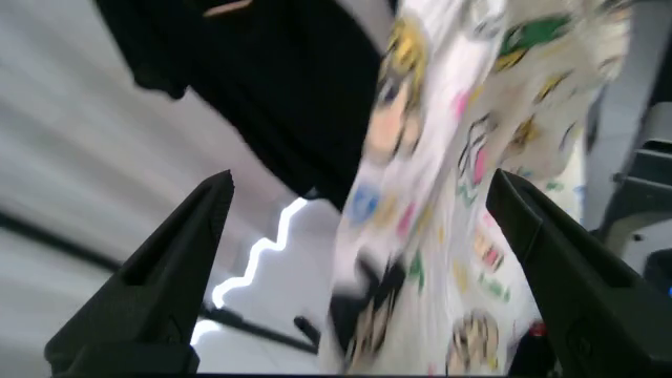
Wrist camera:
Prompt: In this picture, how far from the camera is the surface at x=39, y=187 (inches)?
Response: approximately 35.0 in

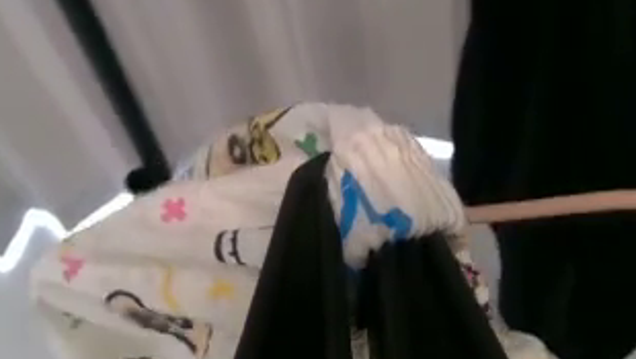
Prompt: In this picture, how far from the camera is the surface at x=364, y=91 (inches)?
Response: approximately 54.1 in

